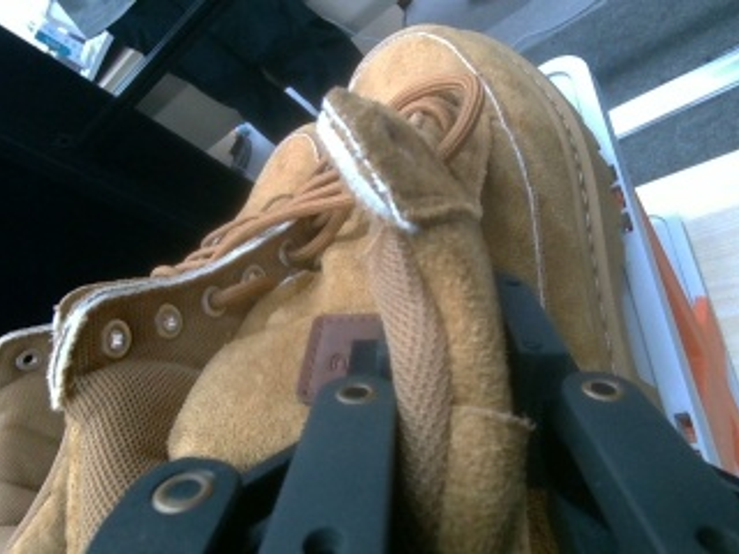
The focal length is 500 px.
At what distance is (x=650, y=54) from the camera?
1.141 metres

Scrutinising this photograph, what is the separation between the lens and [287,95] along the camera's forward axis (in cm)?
135.8

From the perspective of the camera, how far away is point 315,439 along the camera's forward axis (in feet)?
0.211

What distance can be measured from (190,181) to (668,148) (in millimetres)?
1146

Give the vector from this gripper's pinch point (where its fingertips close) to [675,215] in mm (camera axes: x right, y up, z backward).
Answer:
(204, 51, -234)

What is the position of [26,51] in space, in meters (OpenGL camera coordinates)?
(-0.718, 0.474, -1.103)

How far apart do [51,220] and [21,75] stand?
1.024 ft

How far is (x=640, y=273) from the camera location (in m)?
0.182

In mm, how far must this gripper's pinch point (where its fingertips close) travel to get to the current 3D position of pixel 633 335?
101

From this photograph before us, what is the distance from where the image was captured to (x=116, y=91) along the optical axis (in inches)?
45.35

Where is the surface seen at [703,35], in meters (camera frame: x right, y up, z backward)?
(0.746, 0.541, -1.063)

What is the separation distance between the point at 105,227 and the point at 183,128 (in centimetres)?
63.3

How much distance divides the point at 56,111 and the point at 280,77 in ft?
1.670

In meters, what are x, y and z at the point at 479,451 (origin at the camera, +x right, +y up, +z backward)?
(0.015, -0.023, -0.066)

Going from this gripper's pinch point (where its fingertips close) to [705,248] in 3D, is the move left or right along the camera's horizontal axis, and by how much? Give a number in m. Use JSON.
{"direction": "right", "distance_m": 0.217}

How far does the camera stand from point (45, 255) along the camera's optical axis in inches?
47.44

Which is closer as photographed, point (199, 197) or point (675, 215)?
point (675, 215)

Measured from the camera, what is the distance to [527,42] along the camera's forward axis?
1.456 meters

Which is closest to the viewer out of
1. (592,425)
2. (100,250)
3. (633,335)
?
(592,425)

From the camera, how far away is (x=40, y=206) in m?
1.186

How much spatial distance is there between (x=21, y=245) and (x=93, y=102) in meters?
0.359

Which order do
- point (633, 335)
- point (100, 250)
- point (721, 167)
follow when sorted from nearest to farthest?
point (633, 335) → point (721, 167) → point (100, 250)

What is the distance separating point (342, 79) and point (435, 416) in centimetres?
139.5

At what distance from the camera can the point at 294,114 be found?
139.2 cm

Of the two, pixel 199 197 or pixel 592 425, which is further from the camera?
pixel 199 197

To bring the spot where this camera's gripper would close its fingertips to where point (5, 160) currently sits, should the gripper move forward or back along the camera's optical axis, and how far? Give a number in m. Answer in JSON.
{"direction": "forward", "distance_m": 1.021}
